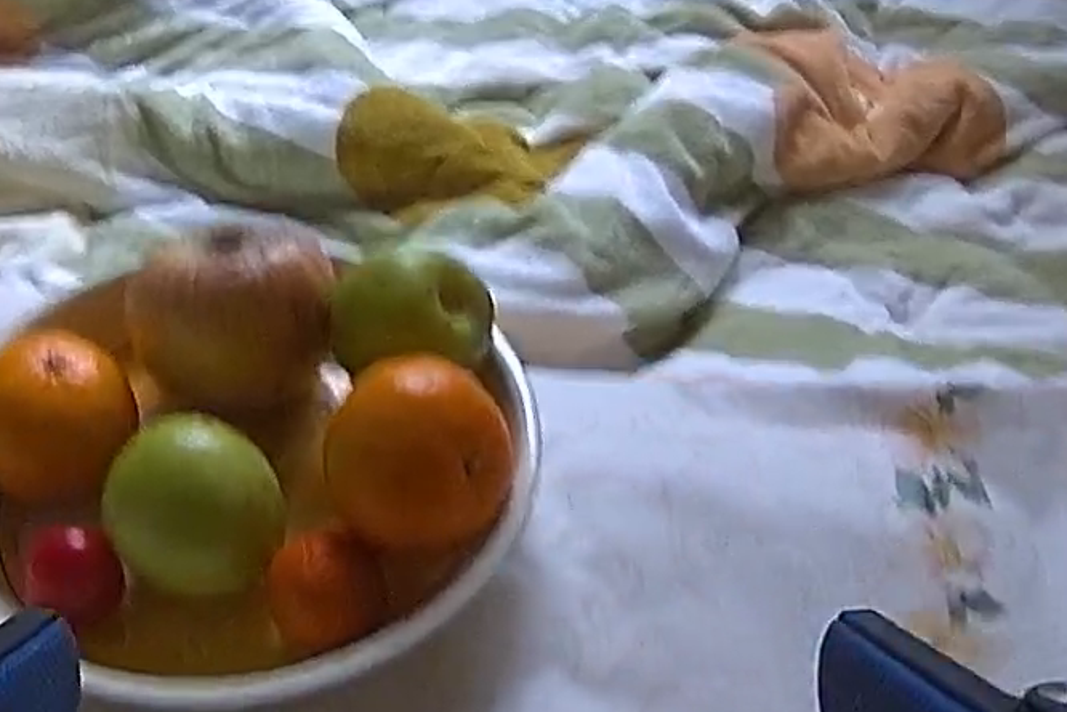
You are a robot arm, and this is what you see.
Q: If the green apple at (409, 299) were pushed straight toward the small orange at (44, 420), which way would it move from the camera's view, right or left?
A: left
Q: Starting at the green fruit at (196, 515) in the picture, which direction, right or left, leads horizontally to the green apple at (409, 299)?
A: right
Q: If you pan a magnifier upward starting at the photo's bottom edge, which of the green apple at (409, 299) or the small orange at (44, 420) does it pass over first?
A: the small orange
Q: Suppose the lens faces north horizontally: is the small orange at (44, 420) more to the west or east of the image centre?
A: west
